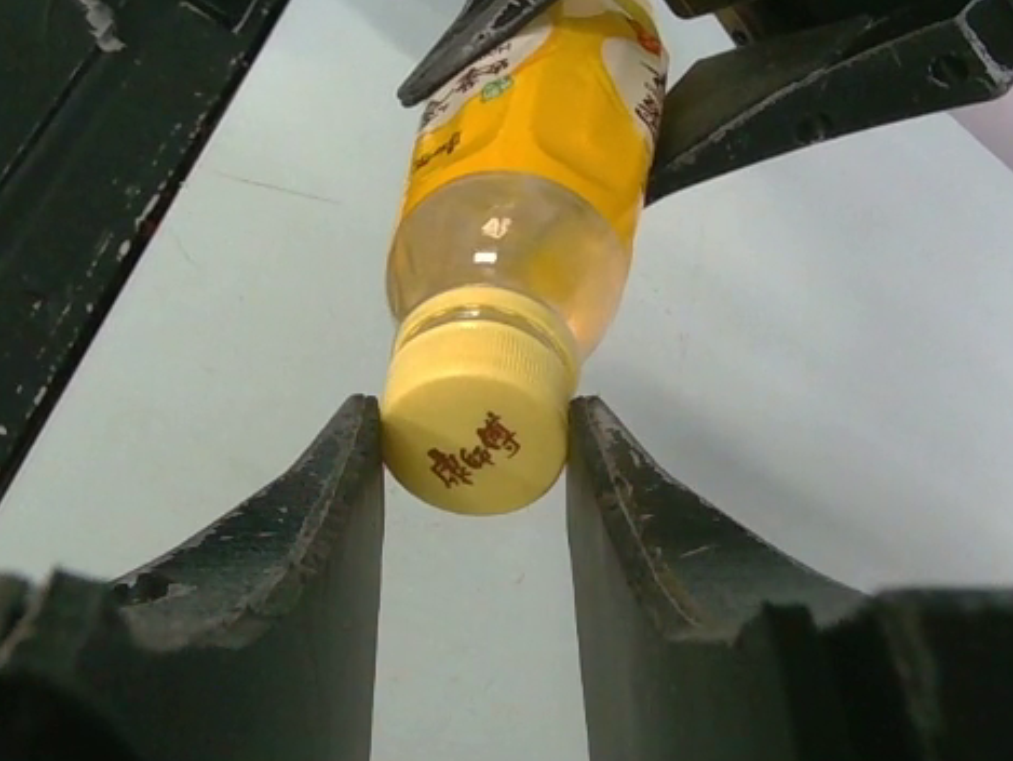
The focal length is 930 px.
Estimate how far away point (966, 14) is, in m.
0.181
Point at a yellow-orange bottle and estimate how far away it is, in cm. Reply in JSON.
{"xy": [538, 126], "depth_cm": 18.2}
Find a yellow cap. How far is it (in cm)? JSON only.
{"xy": [482, 379], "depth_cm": 12.6}
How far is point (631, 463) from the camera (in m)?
0.112
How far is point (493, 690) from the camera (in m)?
0.460
